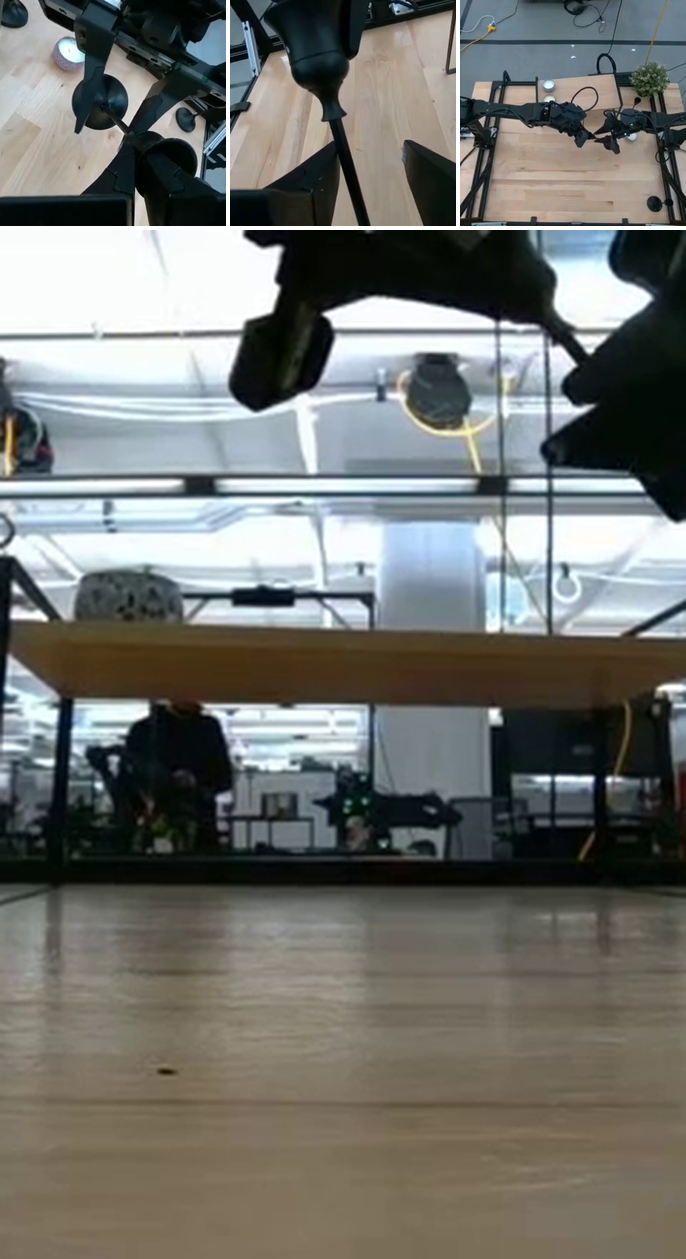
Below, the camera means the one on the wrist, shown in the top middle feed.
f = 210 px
Relative to the end effector, the stem seen at (342, 150) falls on the left.
